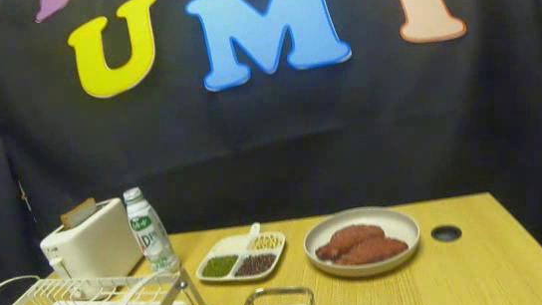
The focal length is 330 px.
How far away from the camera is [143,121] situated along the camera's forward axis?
797mm

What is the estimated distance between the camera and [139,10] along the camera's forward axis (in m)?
0.740

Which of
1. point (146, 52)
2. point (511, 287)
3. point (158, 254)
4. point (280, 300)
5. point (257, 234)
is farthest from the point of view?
point (146, 52)

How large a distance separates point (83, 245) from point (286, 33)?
0.644 metres

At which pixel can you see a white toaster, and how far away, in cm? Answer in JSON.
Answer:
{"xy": [89, 243], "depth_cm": 52.4}

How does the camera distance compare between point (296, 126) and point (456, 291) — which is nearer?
point (456, 291)

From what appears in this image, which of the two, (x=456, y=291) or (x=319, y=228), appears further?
(x=319, y=228)

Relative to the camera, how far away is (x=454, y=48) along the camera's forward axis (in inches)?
24.63

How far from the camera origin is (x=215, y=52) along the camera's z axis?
73.4cm

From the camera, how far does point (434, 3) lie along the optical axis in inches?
24.10

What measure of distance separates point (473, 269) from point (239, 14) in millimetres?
747

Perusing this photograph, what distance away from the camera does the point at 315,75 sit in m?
0.706

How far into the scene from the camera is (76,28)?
0.775 metres

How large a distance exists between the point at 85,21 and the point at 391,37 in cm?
82.2

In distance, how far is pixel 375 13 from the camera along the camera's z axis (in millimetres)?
651

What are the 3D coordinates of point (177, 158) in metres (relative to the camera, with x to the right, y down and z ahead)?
(-0.234, 0.011, 0.802)

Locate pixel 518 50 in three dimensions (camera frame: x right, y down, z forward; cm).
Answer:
(54.3, -31.5, 56.3)

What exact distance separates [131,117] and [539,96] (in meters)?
0.996

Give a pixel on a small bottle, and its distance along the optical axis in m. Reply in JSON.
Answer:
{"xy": [150, 231], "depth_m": 0.564}
